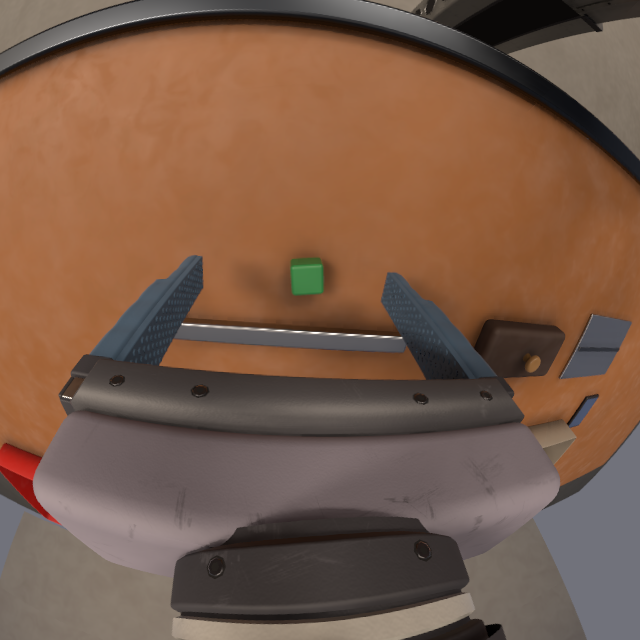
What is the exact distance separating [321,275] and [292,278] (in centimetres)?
2.3

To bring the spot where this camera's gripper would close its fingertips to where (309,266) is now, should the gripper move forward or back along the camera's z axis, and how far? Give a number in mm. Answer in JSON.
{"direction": "forward", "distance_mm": 23}

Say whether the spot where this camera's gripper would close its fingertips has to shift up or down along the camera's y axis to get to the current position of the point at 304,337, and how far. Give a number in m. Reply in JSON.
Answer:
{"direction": "down", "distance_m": 0.045}

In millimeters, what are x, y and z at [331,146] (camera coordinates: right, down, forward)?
(9, -133, 204)

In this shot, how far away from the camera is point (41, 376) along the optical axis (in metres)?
0.277

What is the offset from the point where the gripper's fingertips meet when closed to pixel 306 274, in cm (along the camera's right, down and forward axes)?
(0.7, -0.6, 2.5)

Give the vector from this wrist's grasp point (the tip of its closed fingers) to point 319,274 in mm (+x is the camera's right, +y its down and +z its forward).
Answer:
(17, -7, 26)

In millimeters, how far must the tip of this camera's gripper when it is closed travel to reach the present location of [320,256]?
52

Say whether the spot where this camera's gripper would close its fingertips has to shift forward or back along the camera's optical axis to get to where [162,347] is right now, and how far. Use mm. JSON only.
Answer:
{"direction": "back", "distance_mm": 78}

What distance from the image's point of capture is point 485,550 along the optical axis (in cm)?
6.6

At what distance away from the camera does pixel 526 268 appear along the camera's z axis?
0.272 meters

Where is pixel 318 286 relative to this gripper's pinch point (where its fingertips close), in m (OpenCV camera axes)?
(0.016, 0.002, 0.031)

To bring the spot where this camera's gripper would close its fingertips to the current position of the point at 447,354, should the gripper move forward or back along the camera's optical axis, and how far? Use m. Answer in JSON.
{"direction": "back", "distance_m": 0.080}

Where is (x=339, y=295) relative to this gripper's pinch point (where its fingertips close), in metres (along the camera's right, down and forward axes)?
(0.035, 0.007, 0.062)

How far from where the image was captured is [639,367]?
0.435 meters

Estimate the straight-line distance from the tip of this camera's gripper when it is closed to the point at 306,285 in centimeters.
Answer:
3.1

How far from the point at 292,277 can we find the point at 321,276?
23mm

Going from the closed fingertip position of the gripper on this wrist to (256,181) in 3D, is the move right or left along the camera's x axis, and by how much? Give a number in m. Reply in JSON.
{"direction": "left", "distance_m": 0.032}

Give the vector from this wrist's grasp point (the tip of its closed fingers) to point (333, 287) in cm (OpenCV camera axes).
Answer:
(2.9, 0.0, 5.7)

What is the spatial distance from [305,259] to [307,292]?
27 millimetres
